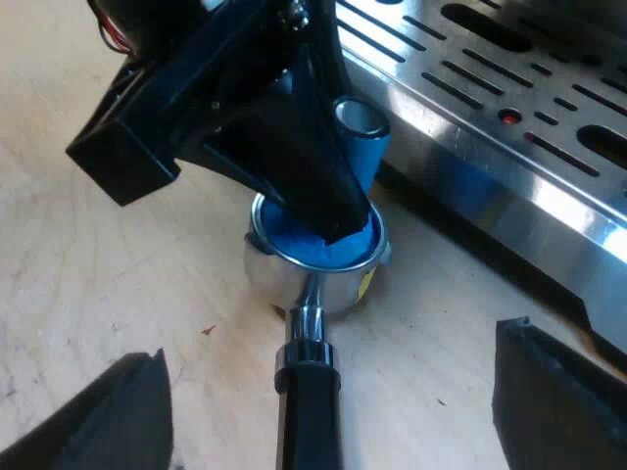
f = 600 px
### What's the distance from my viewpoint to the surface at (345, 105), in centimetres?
It's about 21.3 centimetres away.

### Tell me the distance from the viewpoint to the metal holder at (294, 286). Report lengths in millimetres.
Its depth is about 242 millimetres.

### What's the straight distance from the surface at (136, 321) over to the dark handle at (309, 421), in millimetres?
Straight line: 100 millimetres.

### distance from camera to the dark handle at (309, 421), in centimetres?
I'd estimate 21.4 centimetres.

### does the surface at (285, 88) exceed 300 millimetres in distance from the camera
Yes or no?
no

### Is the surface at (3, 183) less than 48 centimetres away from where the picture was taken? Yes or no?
yes

